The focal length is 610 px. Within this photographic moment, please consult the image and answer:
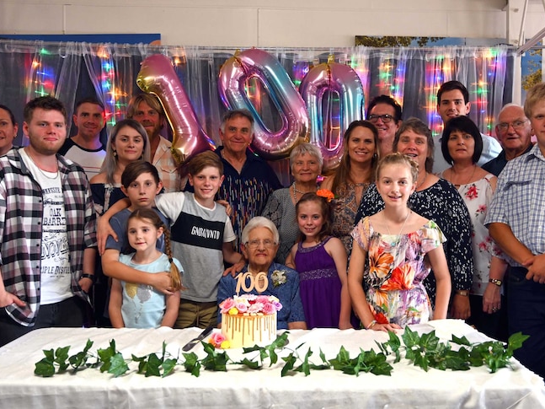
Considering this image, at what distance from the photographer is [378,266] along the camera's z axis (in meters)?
2.68

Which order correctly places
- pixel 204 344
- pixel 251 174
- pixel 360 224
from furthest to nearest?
pixel 251 174, pixel 360 224, pixel 204 344

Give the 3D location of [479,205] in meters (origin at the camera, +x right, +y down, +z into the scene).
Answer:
(1.10, 0.00, 3.20)

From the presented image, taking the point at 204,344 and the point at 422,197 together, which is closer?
the point at 204,344

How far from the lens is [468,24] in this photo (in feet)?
16.8

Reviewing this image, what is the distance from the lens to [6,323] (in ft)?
9.34

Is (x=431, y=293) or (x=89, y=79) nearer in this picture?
(x=431, y=293)

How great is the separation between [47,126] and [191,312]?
3.76ft

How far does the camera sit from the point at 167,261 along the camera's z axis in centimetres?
301

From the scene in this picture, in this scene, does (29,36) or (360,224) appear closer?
(360,224)

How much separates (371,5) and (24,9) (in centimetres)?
284

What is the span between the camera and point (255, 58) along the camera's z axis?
4340 mm

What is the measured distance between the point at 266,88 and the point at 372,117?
0.92 m

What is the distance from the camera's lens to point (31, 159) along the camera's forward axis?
2.94m

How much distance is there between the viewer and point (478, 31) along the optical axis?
16.8 ft

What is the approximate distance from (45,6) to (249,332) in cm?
397

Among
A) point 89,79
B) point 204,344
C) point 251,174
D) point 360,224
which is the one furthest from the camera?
point 89,79

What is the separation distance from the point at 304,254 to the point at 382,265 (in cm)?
62

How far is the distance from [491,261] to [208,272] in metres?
1.47

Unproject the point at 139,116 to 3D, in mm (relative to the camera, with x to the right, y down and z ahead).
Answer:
(-877, -578, 4081)

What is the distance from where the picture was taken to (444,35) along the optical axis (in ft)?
16.8

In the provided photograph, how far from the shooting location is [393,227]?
2688 mm

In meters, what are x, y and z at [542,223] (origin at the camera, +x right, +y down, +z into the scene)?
(1.25, 0.09, 2.79)
